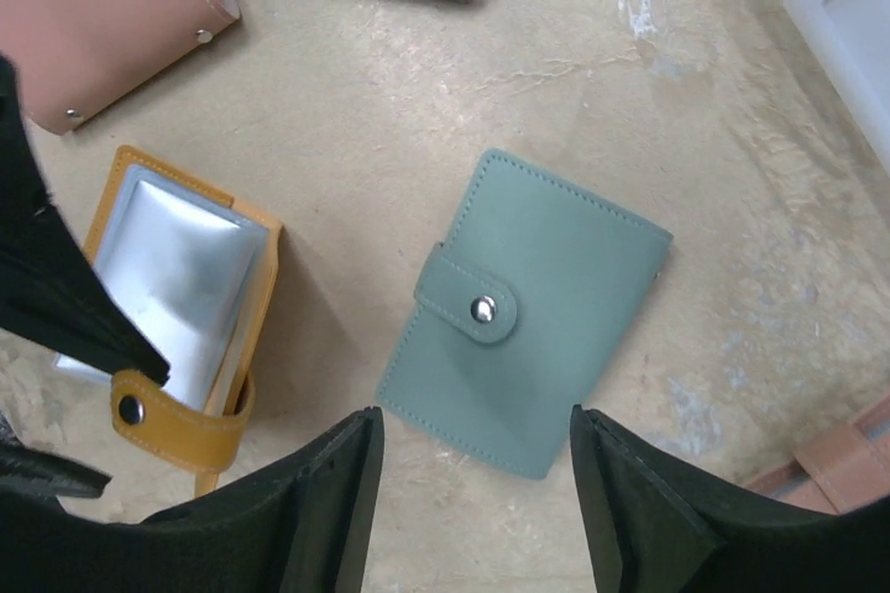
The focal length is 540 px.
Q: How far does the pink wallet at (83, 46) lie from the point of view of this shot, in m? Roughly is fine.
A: approx. 0.22m
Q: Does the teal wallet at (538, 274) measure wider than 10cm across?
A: no
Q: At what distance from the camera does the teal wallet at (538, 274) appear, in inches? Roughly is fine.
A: approx. 7in
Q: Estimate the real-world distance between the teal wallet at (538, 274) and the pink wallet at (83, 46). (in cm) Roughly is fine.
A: approx. 22cm
